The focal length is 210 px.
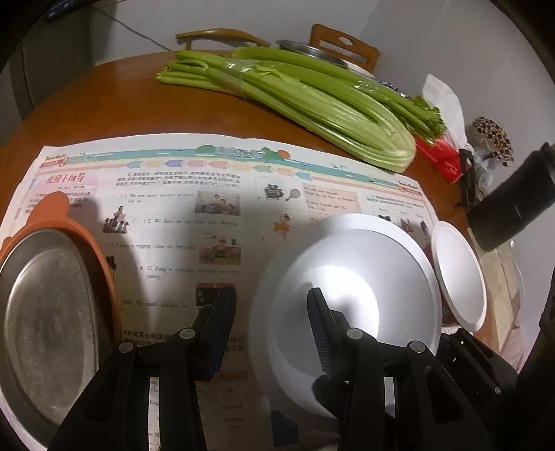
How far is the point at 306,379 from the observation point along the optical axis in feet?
0.354

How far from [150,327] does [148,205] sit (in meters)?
0.091

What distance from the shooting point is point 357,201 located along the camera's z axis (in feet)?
0.676

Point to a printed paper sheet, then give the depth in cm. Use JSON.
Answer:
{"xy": [166, 221], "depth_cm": 14.2}

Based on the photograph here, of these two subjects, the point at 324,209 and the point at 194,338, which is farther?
the point at 324,209

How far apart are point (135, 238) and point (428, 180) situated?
421 mm

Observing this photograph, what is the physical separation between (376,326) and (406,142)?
0.727 ft

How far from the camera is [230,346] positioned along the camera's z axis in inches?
4.55

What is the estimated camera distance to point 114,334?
75 millimetres

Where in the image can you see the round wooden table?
[104, 103]

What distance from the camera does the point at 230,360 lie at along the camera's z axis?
0.364ft

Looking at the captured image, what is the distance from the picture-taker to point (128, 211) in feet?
0.452

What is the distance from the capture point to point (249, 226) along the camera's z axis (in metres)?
0.157

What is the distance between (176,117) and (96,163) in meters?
0.106

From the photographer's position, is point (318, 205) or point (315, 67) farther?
point (315, 67)

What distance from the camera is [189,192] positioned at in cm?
15.9

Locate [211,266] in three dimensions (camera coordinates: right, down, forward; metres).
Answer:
(-0.041, 0.019, 0.136)

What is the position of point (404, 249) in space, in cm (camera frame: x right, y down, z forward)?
(7.0, 0.7, 9.9)

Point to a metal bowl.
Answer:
(309,52)

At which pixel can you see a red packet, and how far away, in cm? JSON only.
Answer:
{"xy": [441, 155], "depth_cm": 30.2}

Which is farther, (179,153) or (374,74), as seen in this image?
(374,74)
